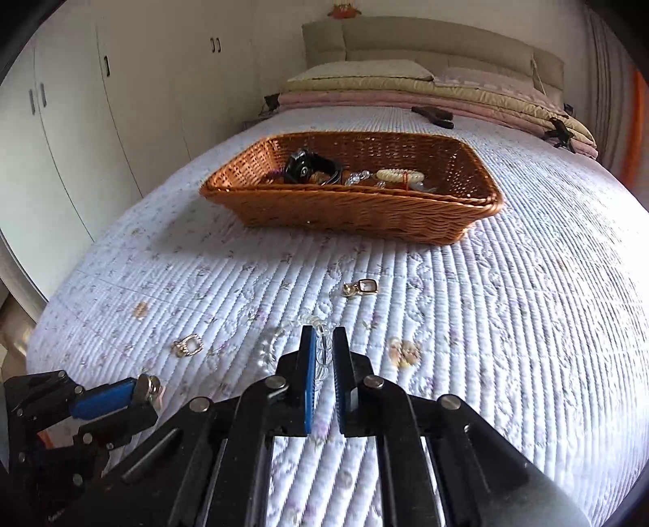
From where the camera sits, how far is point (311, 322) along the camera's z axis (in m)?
0.173

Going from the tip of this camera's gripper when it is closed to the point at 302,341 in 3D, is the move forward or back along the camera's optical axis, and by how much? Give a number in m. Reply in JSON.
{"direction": "back", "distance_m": 0.021}

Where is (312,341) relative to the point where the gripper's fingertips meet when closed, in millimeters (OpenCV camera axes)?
(-6, -4, -19)

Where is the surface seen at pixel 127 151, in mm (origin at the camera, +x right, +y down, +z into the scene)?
(-949, -570, 823)

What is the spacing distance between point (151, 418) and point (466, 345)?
200 millimetres

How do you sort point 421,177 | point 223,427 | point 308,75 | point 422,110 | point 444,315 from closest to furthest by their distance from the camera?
point 223,427 → point 444,315 → point 421,177 → point 422,110 → point 308,75

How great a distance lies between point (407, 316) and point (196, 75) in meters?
1.730

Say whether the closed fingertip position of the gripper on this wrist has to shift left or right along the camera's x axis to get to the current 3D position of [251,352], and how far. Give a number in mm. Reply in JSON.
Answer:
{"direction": "left", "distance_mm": 50}

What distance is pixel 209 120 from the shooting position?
1.284 meters

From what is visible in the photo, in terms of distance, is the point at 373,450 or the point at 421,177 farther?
the point at 421,177

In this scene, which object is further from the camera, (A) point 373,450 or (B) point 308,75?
(B) point 308,75

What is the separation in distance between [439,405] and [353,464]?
0.074 metres

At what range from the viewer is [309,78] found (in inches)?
36.78

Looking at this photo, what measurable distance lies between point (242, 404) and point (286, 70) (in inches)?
84.45

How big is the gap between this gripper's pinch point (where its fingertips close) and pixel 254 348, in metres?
0.061

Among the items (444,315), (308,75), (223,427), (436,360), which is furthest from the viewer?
(308,75)

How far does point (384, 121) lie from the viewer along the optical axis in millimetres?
638

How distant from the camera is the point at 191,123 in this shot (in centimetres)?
115.4

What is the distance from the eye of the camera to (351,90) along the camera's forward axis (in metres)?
0.918

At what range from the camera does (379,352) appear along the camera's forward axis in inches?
5.87

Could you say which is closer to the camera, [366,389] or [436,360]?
[366,389]

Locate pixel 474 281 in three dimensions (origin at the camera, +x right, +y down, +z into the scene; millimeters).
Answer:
(124, 10, 179)

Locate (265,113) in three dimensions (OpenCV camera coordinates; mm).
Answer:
(-449, -1194, 1604)

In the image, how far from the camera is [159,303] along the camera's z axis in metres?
0.198

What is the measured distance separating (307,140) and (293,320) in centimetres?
26.4

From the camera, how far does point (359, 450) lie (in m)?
0.107

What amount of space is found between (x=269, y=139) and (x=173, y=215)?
0.604 feet
